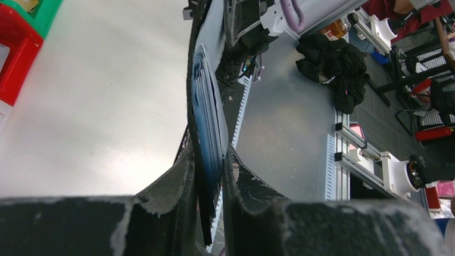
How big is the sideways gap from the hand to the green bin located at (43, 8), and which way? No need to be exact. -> Around 27 cm to the left.
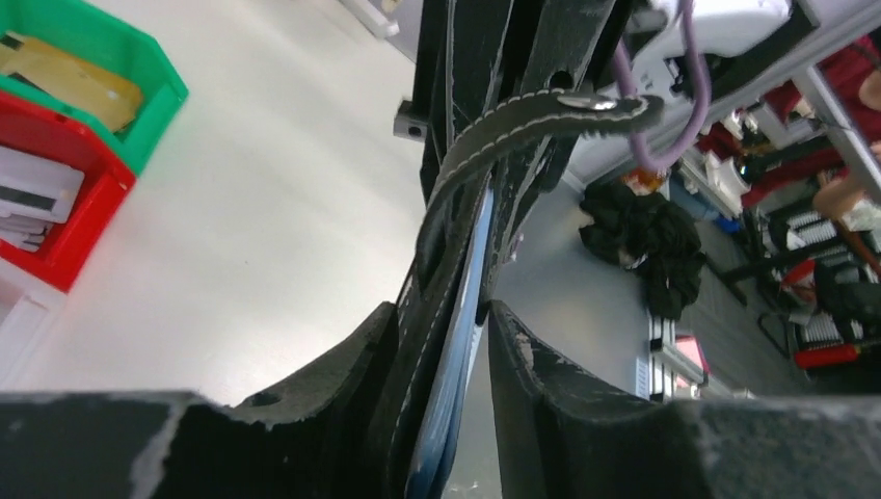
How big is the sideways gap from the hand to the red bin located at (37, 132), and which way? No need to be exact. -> Around 33 cm to the left.
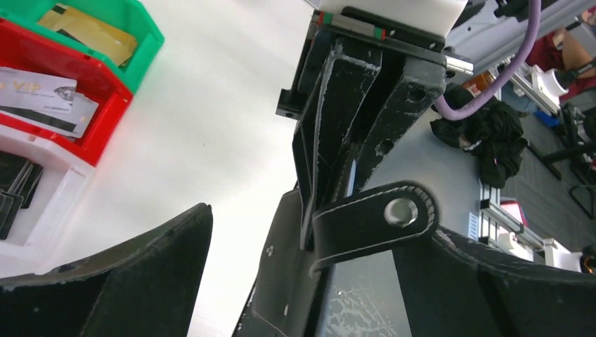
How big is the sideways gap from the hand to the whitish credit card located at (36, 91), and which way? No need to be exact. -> Around 34 cm to the left.
